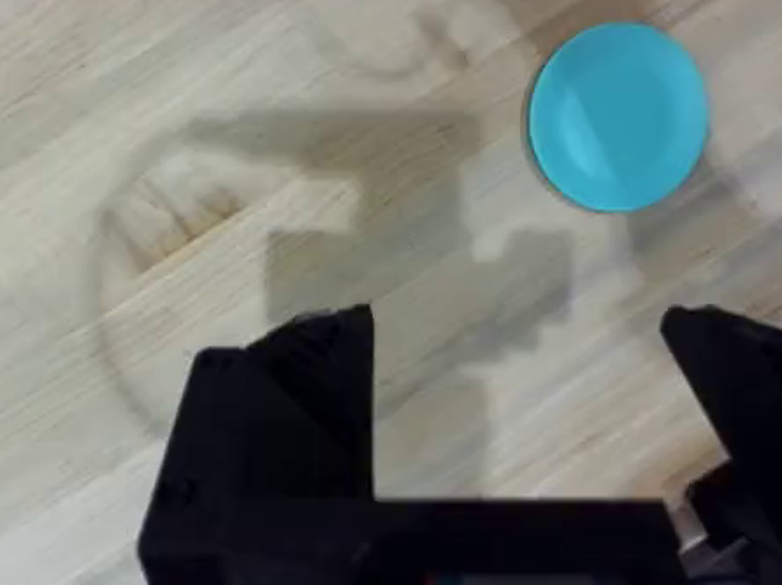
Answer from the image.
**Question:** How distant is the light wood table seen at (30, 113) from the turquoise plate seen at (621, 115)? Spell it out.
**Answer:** thirty-five centimetres

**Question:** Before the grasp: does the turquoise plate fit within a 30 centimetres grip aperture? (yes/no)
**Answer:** yes

